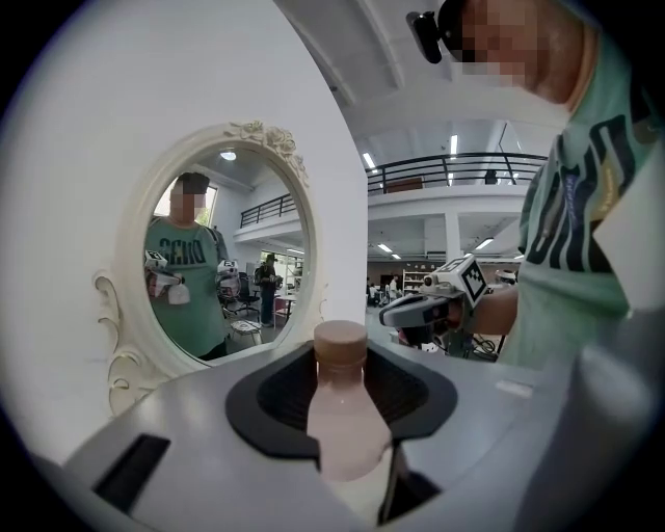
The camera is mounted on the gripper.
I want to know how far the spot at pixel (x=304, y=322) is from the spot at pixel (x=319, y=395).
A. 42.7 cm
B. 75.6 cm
A

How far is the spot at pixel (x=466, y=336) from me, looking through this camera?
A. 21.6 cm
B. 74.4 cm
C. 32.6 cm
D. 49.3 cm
A

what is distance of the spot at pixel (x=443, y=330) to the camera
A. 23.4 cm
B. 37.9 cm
A

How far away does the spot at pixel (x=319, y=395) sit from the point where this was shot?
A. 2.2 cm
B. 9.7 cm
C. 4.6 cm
B

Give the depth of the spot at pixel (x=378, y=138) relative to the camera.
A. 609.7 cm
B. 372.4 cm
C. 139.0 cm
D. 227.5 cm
B

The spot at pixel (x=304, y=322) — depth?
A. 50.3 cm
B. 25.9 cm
A

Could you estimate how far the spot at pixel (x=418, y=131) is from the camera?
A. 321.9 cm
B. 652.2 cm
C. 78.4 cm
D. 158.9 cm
A

